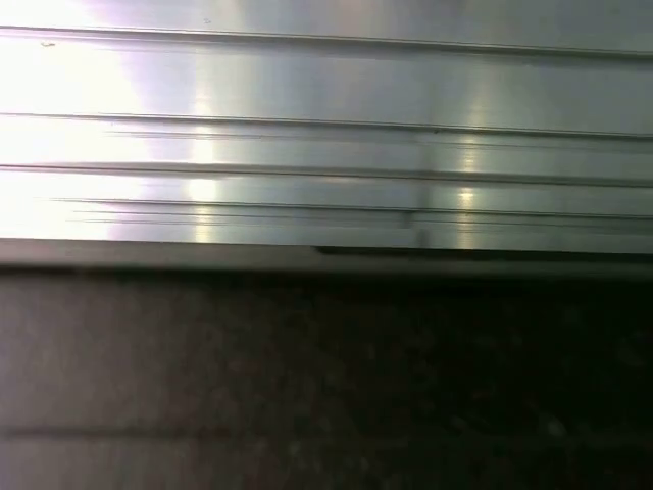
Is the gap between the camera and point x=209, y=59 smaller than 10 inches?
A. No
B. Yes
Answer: B
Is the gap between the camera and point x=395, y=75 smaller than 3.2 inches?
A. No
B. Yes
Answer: A
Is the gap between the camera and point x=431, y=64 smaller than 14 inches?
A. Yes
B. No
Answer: A
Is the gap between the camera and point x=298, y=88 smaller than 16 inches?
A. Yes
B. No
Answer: A
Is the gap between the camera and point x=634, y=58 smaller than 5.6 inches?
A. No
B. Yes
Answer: A
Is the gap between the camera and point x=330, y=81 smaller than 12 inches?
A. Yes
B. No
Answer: A
